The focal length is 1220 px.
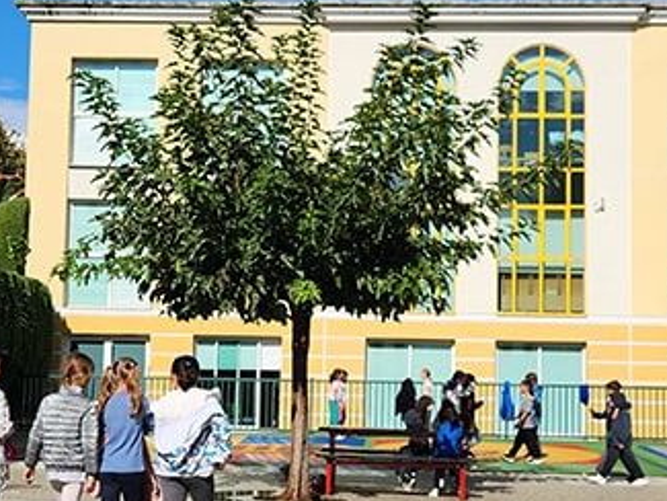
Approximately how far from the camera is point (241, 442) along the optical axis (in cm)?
2660

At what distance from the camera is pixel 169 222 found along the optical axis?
14.5m

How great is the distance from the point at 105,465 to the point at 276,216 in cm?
584

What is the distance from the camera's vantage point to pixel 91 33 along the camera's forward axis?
33.5m

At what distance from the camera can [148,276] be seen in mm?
14712

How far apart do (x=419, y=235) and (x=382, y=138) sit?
128 centimetres

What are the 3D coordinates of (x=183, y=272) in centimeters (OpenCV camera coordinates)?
(-175, 25, 1428)

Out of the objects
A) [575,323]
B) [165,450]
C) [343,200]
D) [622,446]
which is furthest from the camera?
[575,323]

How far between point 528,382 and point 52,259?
1508 cm

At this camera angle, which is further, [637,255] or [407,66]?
[637,255]

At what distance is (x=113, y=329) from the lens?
32.5m

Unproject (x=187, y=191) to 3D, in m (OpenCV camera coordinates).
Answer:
(-1.67, -0.67, 14.03)

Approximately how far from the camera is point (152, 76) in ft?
110

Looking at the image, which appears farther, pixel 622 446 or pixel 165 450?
pixel 622 446

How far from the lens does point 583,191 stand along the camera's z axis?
33.0 meters

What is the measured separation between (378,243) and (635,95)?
793 inches

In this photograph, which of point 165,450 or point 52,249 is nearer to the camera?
point 165,450

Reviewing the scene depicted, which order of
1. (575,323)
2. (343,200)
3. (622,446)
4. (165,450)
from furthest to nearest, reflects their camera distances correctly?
(575,323)
(622,446)
(343,200)
(165,450)

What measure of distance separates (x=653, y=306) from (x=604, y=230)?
2.39 m

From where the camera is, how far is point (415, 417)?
60.3 ft

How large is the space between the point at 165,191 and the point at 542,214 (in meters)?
19.9

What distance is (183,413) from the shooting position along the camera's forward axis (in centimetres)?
869

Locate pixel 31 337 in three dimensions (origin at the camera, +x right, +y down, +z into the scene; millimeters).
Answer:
(-7459, 2156, 30131)
